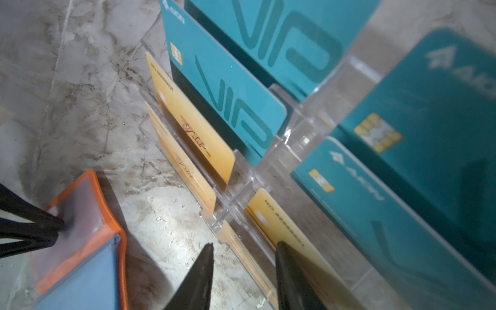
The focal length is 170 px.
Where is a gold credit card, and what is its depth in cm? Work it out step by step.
Location: (212, 151)
Endpoints: (150, 71), (230, 175)
Apparent span = sqrt((230 - 150)^2 + (175 - 71)^2) = 131 px
True span: about 8.4 cm
Distance = focal length * true span / apparent span = 170 * 8.4 / 131 = 10.9 cm
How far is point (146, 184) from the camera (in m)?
0.17
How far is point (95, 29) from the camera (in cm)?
21.9
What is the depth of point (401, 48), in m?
0.15
